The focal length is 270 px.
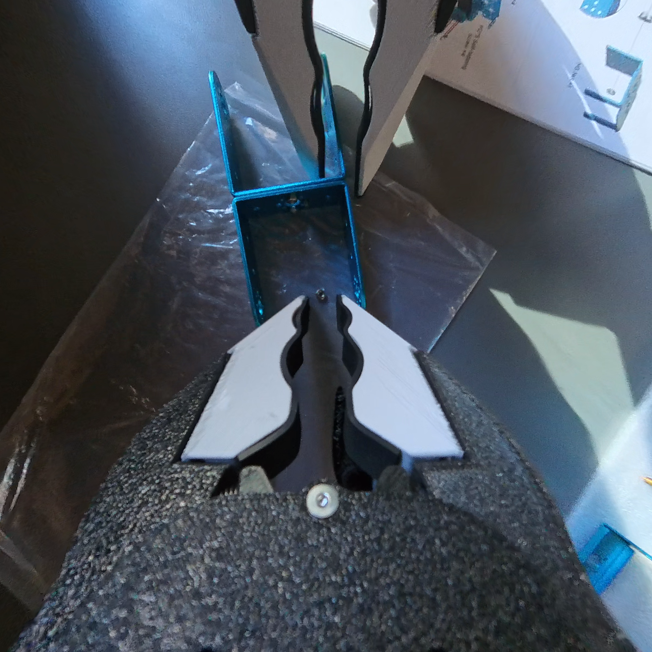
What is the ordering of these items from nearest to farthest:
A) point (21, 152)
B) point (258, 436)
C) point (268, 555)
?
point (268, 555) < point (258, 436) < point (21, 152)

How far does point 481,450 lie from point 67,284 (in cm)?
20.9

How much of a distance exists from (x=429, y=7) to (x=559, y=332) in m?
0.167

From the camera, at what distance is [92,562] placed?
0.047m

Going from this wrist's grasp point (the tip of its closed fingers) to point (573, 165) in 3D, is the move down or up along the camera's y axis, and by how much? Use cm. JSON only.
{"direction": "up", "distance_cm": 7.8}

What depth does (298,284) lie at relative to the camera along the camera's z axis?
0.515 ft

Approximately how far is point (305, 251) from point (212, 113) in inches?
3.60

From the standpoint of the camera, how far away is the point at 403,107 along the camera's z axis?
11.7 cm

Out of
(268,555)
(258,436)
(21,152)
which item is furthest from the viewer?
(21,152)

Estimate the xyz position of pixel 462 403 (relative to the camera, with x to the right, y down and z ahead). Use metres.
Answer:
(0.038, 0.021, 0.076)

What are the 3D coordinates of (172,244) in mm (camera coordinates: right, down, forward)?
(-87, -46, 154)

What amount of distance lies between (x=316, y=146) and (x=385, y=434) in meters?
0.126

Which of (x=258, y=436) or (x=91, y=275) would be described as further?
(x=91, y=275)

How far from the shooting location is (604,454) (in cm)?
16.5

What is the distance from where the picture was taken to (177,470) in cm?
6.0

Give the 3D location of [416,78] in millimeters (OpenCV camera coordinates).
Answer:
(36, -98, 108)

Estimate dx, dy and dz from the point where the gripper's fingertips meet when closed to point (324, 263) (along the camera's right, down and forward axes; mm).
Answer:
(0, -21, 5)

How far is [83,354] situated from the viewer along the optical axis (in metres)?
0.155

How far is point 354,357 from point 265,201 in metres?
0.092

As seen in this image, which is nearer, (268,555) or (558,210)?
(268,555)

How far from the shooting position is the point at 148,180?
0.153 m

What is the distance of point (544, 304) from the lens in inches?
6.35

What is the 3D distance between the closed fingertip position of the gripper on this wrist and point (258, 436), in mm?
96

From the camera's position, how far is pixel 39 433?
15.5cm

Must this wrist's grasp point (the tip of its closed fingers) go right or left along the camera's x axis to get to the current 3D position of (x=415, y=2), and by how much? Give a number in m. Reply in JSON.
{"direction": "right", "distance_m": 0.031}

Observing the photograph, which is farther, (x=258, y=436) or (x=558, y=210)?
(x=558, y=210)

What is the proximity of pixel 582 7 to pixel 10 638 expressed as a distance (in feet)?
1.593
